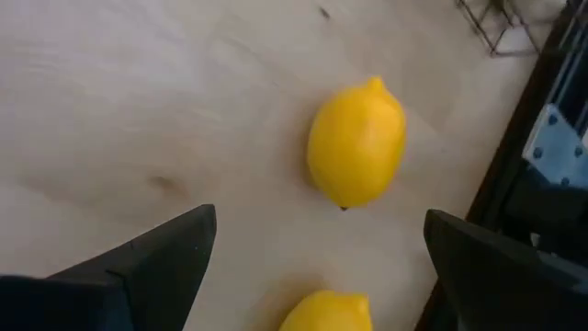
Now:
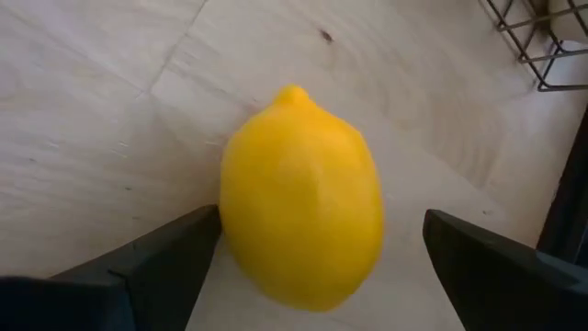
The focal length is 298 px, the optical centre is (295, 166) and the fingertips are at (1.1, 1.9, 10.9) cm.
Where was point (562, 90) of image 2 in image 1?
[511, 57]
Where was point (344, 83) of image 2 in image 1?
[337, 50]
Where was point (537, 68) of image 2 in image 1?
[490, 39]
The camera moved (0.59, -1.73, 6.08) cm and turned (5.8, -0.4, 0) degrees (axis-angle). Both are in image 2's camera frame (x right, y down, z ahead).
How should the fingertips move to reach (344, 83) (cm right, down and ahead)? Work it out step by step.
Match in image 1: (337, 50)
Lens distortion: small
Without the rotation = (337, 50) rotated by (-5.8, 0.4, 0) degrees = (338, 83)
Parallax in x = 338 - 344 = -6 px, too small to triangulate
Estimated depth ≈ 13.9 cm
Right of the camera = (x - centre x) × depth / focal length = (344 - 295) × 13.9 / 298 = 2.3 cm
Down from the camera = (y - centre y) × depth / focal length = (83 - 166) × 13.9 / 298 = -3.9 cm
From the fingertips = (right, down, depth) - fingertips = (2.3, -3.9, 13.9) - (1.1, 1.9, 10.9) = (1.2, -5.8, 3.0) cm
Between the fingers? no
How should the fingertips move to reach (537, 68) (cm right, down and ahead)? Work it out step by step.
Match in image 1: (490, 39)
Lens distortion: small
Without the rotation = (490, 39) rotated by (-5.8, 0.4, 0) degrees = (486, 73)
Parallax in x = 486 - 537 = -51 px
Pixels from centre = 486 - 295 = 191 px
Depth = (focal length × move right - pixels from centre × move ahead) / parallax = (298 × 0.59 - 191 × 6.08) / (-51) = (175.82 - 1161.28) / (-51) = -985.46 / (-51) = 19.3 cm
Right of the camera ≈ 15.9 cm
Down from the camera ≈ -6.4 cm
From the fingertips = (right, down, depth) - fingertips = (15.9, -6.4, 19.3) - (1.1, 1.9, 10.9) = (14.8, -8.3, 8.4) cm
Between the fingers? no
